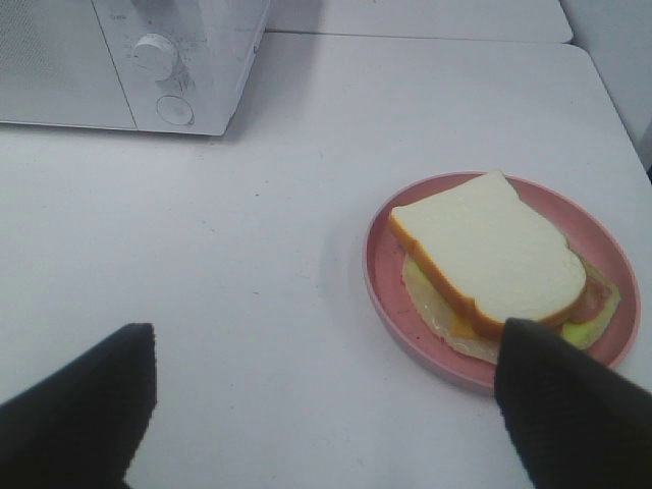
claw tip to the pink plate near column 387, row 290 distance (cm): 29.1
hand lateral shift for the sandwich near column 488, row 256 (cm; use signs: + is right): 12.2
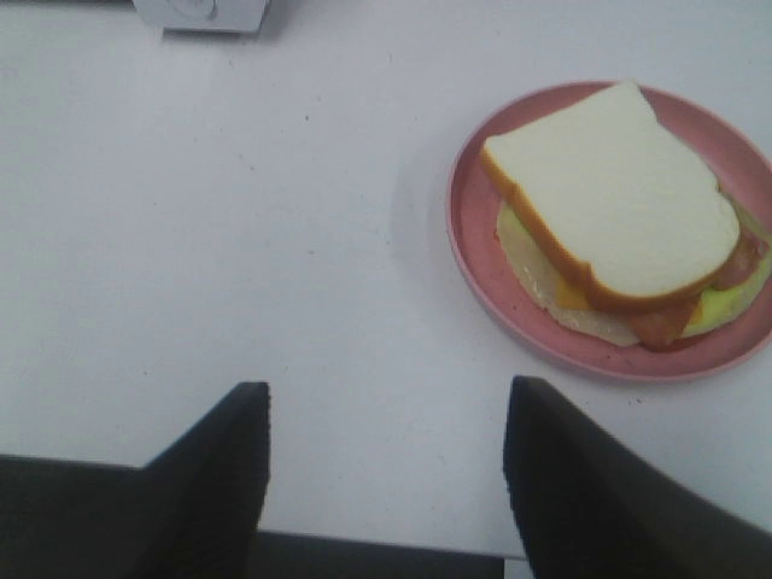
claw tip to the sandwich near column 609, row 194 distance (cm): 25.7
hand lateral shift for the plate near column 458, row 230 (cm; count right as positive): 5.1
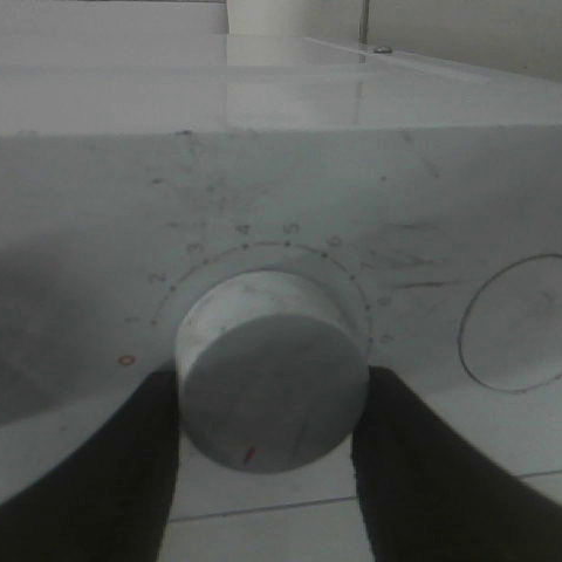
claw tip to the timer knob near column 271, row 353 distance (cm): 2.1
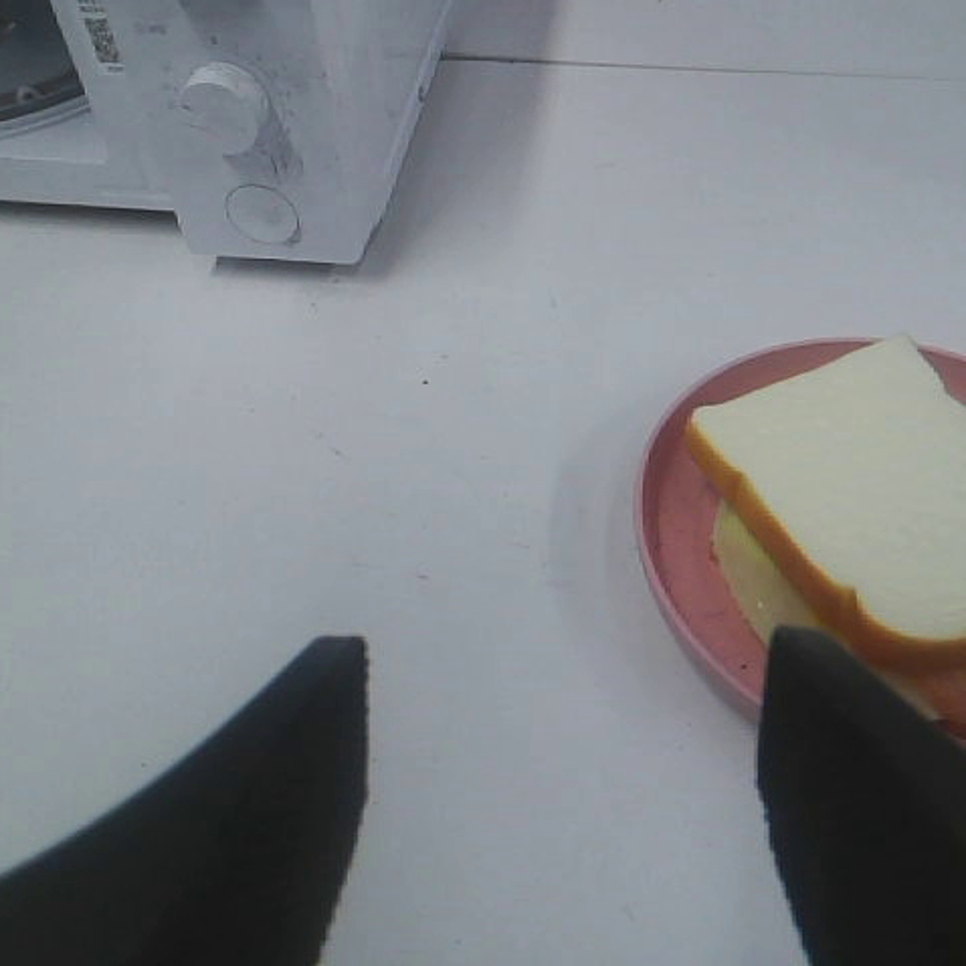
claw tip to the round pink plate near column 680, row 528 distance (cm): 30.0
